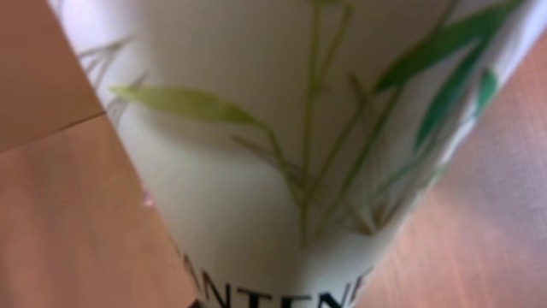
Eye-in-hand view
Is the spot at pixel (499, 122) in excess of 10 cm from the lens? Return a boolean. true
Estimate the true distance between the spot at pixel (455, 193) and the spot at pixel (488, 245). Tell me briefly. Best guess: 5 cm.
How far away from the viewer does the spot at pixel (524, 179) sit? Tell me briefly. Roughly 25 cm.
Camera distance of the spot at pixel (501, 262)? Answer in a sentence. The spot at pixel (501, 262) sits about 26 cm away.
